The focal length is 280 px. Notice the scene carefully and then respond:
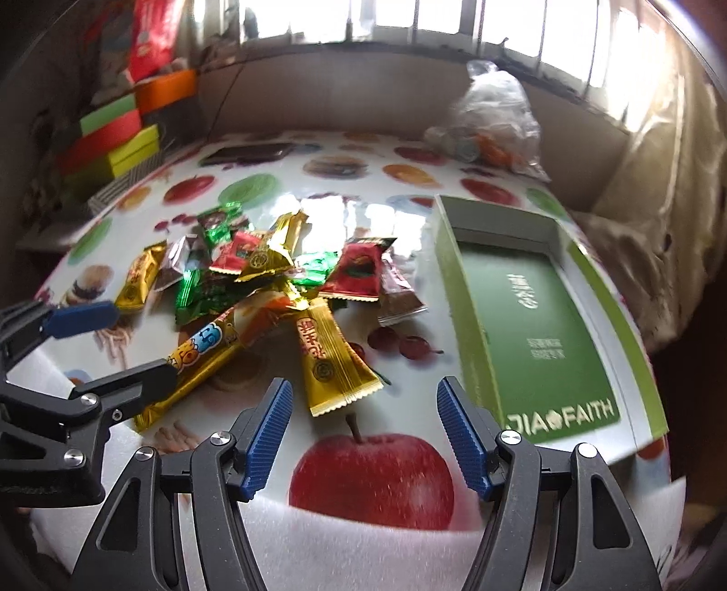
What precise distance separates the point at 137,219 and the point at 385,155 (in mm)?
395

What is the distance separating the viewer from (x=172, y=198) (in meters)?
0.31

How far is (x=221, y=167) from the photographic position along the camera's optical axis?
0.38m

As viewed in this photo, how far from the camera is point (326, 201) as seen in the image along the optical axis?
292 millimetres

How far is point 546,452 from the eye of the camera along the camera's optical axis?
0.07 meters

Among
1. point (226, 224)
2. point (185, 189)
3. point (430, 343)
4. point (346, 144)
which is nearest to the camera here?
point (430, 343)

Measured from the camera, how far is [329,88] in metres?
0.47

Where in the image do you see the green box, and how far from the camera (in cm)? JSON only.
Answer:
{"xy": [536, 318], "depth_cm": 19.1}

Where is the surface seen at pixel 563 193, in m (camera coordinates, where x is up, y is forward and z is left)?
(0.289, 0.518, -0.499)

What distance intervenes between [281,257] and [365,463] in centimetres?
12.8

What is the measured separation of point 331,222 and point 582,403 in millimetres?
265

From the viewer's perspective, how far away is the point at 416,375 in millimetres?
162

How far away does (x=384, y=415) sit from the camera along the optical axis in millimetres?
145

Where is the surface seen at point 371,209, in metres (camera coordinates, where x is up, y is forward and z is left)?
(0.107, 0.284, -0.010)

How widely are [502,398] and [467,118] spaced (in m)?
0.46

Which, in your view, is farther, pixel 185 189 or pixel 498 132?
pixel 498 132

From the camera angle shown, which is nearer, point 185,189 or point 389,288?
point 389,288

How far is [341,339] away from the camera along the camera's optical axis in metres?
0.15
